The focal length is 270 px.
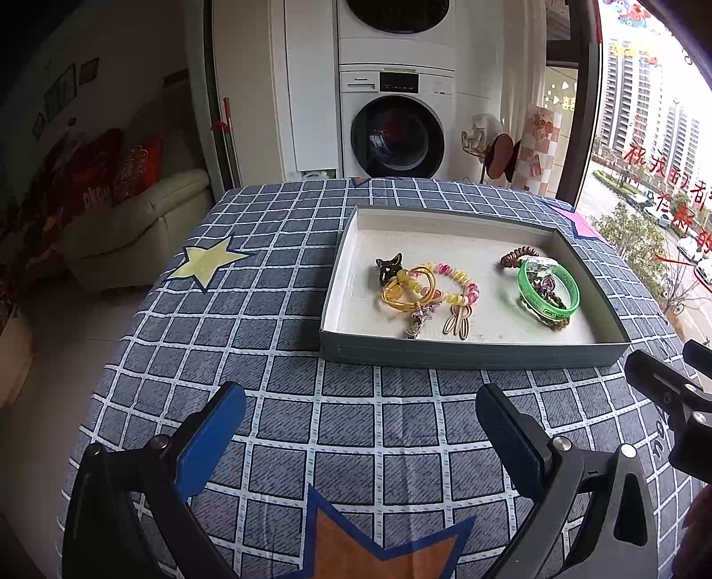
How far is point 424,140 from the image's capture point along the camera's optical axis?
1.108m

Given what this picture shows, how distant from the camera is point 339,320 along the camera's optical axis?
24.0cm

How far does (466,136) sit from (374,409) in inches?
58.49

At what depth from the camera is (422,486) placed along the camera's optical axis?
14.0 centimetres

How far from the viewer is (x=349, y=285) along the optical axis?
273mm

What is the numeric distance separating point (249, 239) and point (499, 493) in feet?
1.288

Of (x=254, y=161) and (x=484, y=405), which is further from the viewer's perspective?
(x=254, y=161)

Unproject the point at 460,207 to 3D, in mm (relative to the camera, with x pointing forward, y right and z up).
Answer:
(413, 168, 160)

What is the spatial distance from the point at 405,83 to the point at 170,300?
1.400m

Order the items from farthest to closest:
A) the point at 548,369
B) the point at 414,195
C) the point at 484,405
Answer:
the point at 414,195, the point at 548,369, the point at 484,405

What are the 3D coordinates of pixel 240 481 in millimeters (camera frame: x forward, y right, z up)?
(140, -77, -116)

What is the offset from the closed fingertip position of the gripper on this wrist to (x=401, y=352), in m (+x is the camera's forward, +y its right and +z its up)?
(0.061, 0.030, 0.001)

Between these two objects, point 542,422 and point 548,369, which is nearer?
point 542,422

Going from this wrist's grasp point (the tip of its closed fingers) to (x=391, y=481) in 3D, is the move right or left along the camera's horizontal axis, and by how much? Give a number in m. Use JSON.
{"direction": "right", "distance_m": 0.020}

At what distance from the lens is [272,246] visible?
0.334 meters

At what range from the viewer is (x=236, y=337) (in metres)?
0.229

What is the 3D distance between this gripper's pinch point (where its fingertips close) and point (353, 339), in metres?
0.056

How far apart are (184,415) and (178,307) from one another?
13.8cm

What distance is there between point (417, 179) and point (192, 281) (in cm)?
44.0

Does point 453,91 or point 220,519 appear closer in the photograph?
point 220,519

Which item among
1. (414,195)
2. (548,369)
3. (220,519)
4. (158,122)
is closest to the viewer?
(220,519)

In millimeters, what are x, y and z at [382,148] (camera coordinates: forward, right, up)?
(1236, 120, 791)

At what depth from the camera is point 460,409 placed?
176 millimetres

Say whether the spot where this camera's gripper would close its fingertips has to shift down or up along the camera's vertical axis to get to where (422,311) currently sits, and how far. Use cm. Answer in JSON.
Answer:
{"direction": "up", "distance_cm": 2.8}

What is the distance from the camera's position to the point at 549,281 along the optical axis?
24.4 cm

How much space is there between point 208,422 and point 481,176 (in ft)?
5.460

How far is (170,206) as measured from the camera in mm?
851
